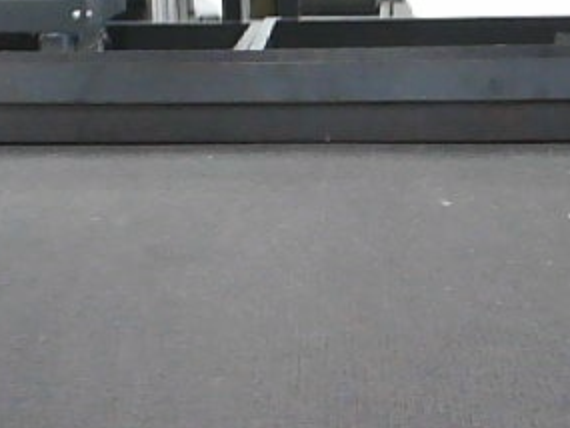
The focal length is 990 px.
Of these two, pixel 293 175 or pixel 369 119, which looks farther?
pixel 369 119

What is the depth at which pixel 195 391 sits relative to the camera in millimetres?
494

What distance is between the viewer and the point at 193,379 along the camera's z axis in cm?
50.8

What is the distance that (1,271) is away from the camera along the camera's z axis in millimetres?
651

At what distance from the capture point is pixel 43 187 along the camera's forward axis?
819mm

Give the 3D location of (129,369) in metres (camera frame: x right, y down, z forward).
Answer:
(-0.082, 0.082, 0.518)

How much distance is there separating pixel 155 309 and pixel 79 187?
25.8cm

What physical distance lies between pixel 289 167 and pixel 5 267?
29.0cm

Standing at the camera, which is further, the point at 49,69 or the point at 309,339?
the point at 49,69

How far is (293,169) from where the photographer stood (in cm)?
85.4

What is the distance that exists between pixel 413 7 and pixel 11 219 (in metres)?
1.511

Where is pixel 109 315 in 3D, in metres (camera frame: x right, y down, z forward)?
(-0.104, 0.060, 0.583)

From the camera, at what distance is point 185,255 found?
67.4 cm

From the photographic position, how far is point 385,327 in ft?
1.842

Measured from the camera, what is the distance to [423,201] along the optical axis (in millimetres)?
767

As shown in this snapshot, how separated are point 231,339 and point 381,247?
168 millimetres

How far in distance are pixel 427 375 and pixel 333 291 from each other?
119mm

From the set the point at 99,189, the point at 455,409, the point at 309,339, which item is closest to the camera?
the point at 455,409

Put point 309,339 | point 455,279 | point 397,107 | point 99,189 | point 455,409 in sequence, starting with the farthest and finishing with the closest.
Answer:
point 397,107
point 99,189
point 455,279
point 309,339
point 455,409

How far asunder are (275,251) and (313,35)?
1.116m

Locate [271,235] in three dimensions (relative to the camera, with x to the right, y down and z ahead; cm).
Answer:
(-1.0, 1.5, 70.4)

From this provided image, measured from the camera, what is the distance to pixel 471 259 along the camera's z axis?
25.82 inches

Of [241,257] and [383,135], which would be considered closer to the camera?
[241,257]
